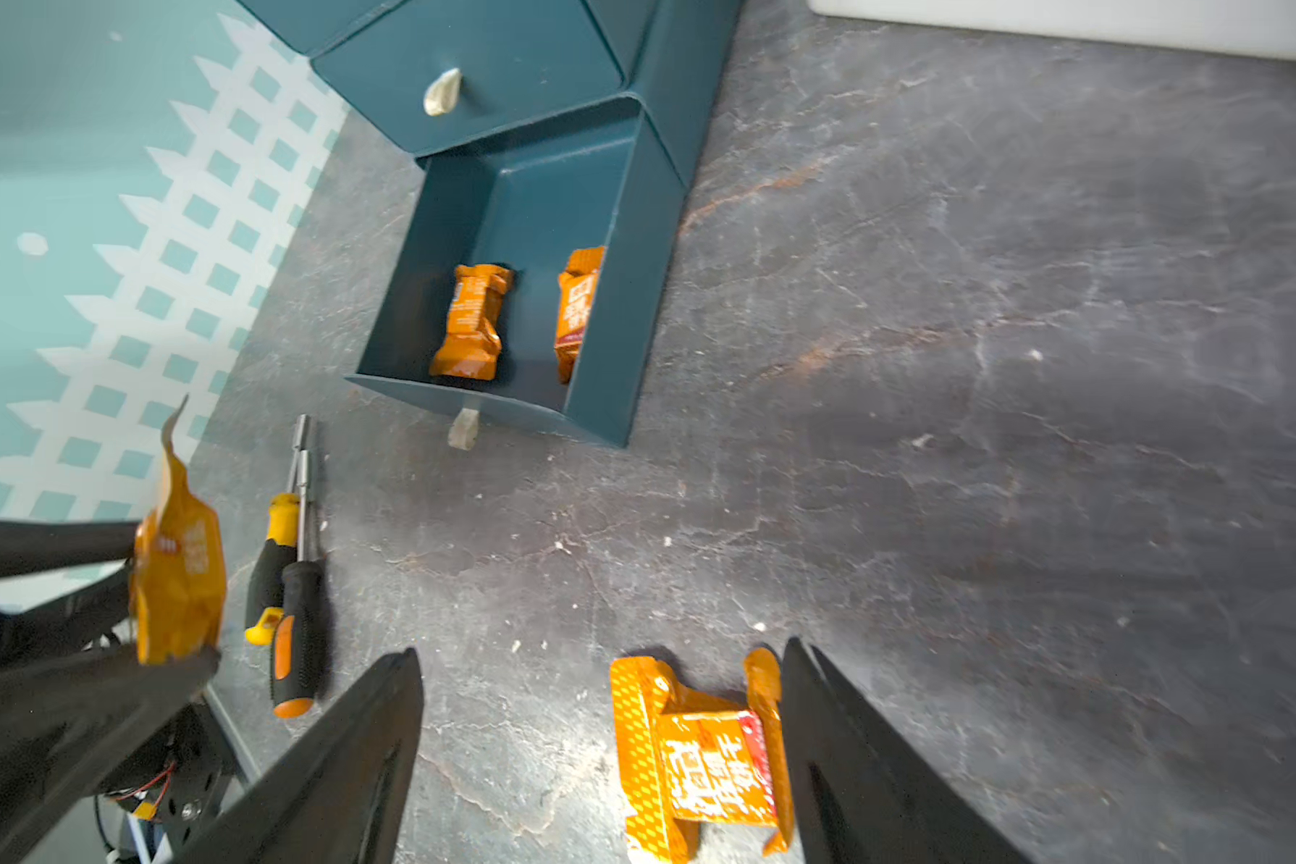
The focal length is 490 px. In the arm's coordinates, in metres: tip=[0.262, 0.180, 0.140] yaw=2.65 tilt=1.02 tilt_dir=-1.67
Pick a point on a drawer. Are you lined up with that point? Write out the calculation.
Drawer: at (527, 51)
Spot straight below the gripper: (759, 678)
Error right in the image ≈ -0.048 m
Error up in the image ≈ 0.255 m
Image right, in the arm's axes = (cos(yaw), sin(yaw)) = (cos(2.65), sin(2.65)) = (-0.882, 0.472)
Image up, in the arm's axes = (-sin(yaw), cos(yaw)) = (-0.472, -0.882)
Move = error right × image right + error up × image up = -0.048 × (-0.882, 0.472) + 0.255 × (-0.472, -0.882) = (-0.078, -0.248) m
Goal = tip + move = (0.262, 0.180) + (-0.078, -0.248) = (0.184, -0.068) m
Distance to move = √((-0.078)² + (-0.248)²) = 0.260 m
Lined up (within 0.02 m)? 0.260 ≥ 0.02, so no
